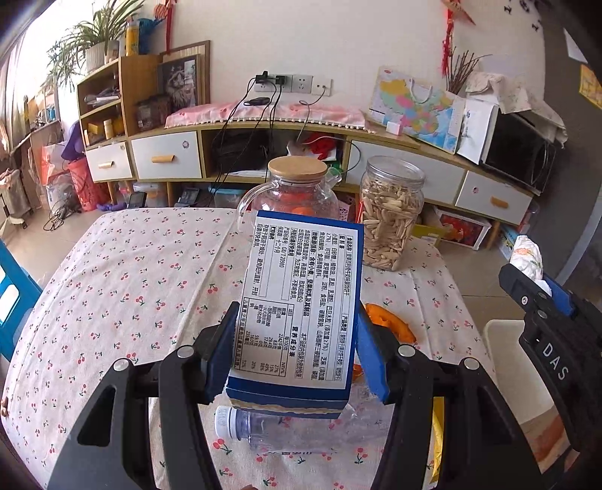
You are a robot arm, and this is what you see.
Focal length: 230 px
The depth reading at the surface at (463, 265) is 83 cm.
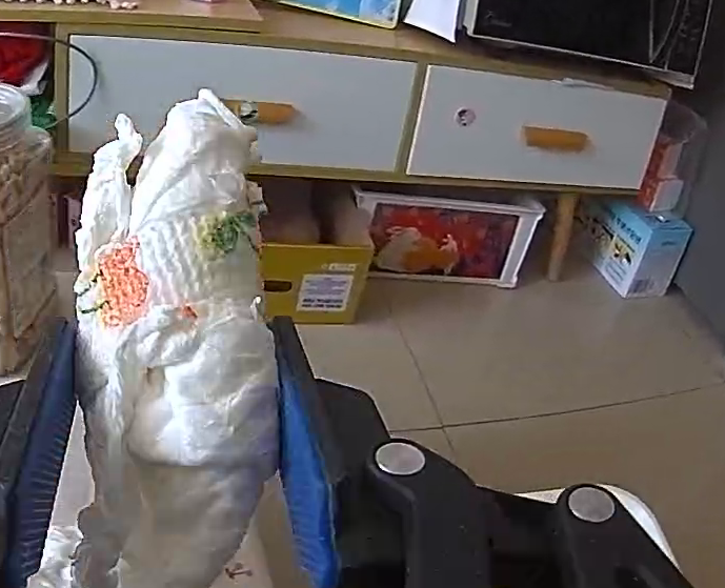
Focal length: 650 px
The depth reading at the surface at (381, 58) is 84 cm.
